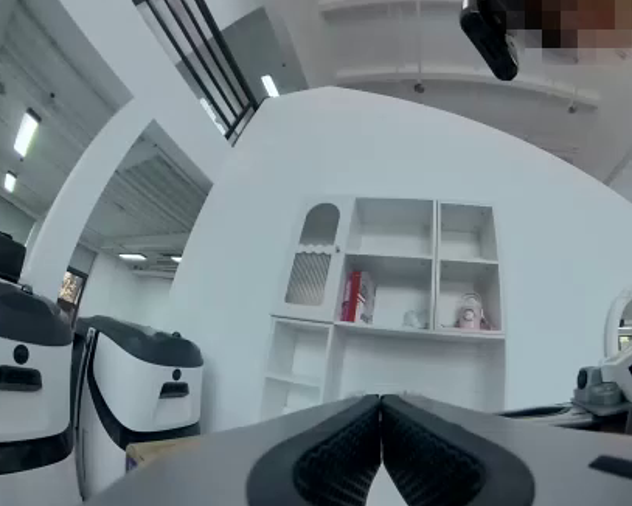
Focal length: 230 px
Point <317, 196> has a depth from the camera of 1.26 m.
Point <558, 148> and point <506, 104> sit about 1.21 m from each other.
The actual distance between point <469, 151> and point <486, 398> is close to 1.60 m.
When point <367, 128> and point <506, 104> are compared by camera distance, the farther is point <506, 104>.
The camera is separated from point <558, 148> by 2.48 m.
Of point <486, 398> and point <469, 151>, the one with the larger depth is point <469, 151>.
